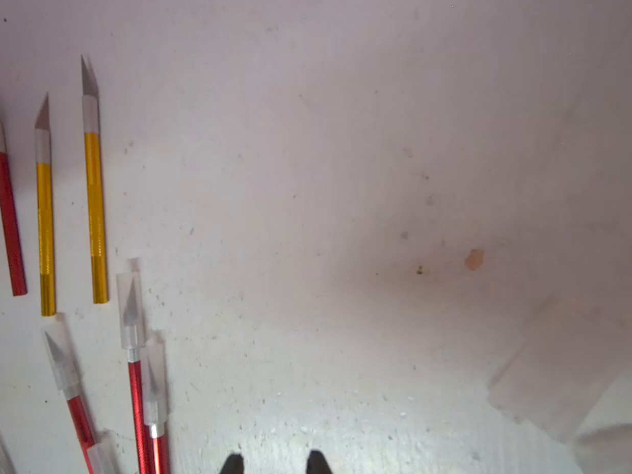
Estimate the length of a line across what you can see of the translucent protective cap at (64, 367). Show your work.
Actual size ≈ 4.8 cm
Opposite edges: (51, 324), (73, 397)
Size in pixels = √((73 − 51)² + (397 − 324)²) = 76 px
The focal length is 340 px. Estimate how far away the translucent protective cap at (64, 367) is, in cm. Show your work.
Distance from the camera = focal length × actual size ÷ size in pixels = 340 × 4.8 ÷ 76 = 21.5 cm
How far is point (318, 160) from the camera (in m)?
0.155
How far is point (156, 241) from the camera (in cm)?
19.6
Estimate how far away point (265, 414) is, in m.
0.175
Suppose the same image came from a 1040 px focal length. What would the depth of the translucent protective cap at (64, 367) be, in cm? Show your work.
Distance from the camera = focal length × actual size ÷ size in pixels = 1040 × 4.8 ÷ 76 = 65.7 cm
